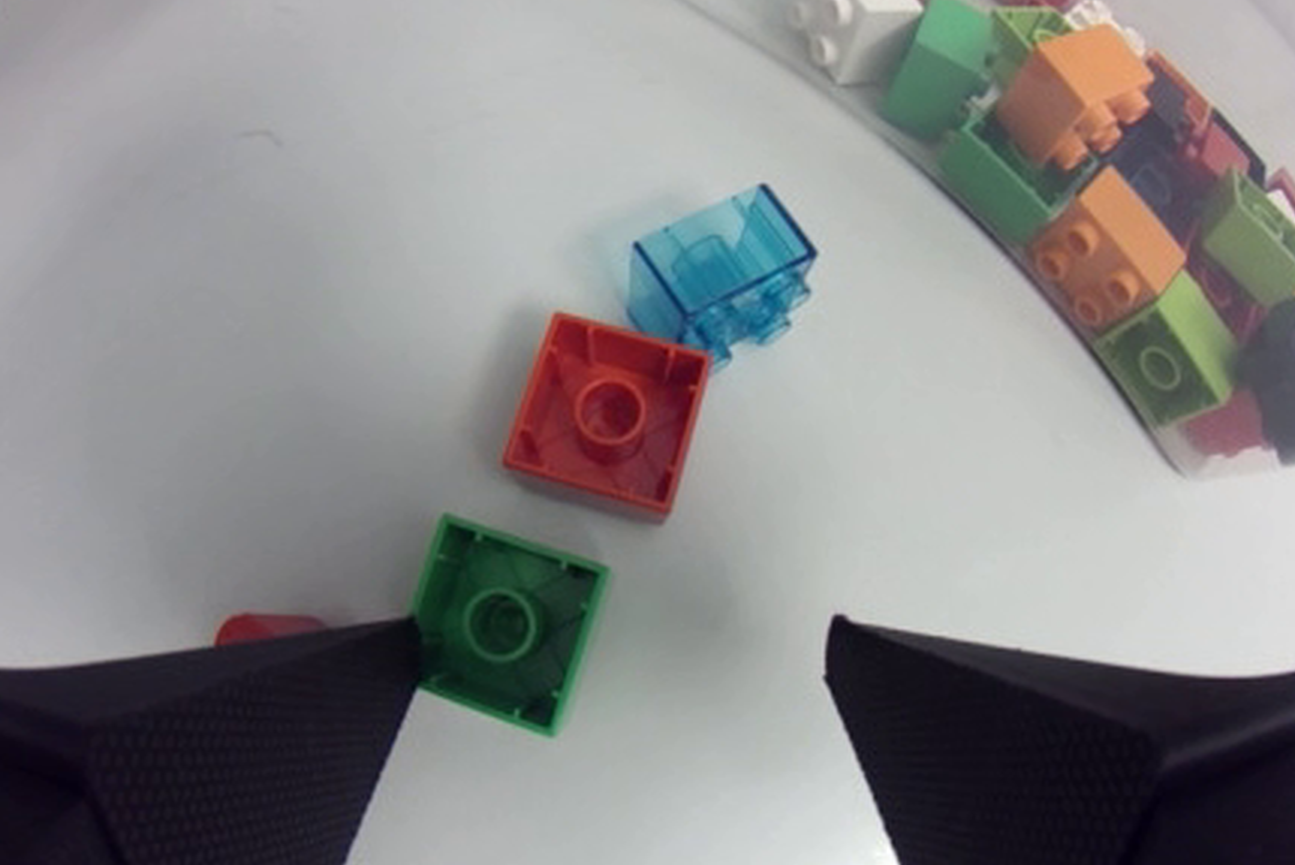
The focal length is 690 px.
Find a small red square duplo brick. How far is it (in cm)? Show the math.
Pixel: (609, 405)
Opposite edges: (584, 488), (632, 333)
Span in pixels = sqrt((632 - 584)**2 + (488 - 333)**2) = 162 px
Physical span ~ 3.2 cm
Distance from the camera = focal length * physical span / span in pixels = 690 * 3.2 / 162 = 13.6 cm
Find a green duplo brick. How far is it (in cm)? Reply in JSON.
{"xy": [944, 70], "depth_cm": 13.1}
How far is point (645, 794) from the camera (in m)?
0.130
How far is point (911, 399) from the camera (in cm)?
15.1
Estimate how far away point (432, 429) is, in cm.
14.6
